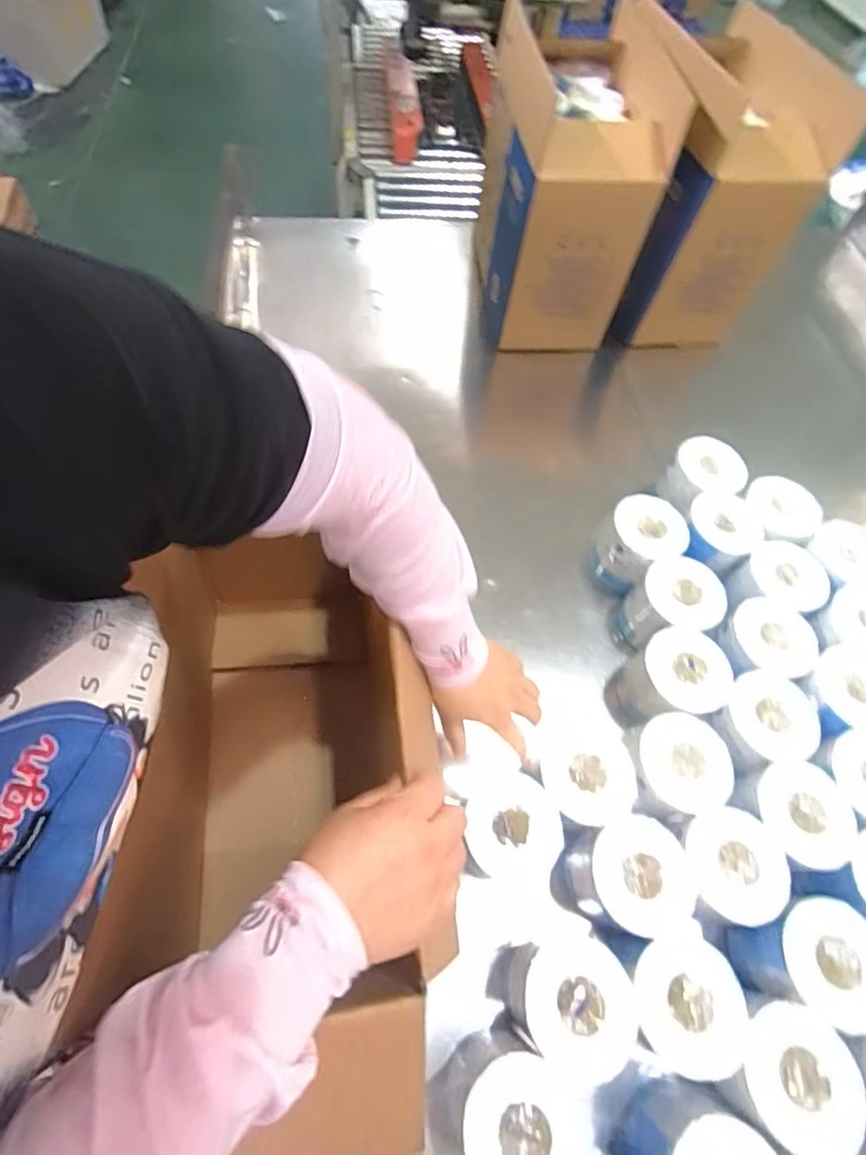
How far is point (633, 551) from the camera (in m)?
0.79
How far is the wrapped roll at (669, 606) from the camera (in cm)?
78.6
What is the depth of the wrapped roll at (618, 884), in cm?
61.5
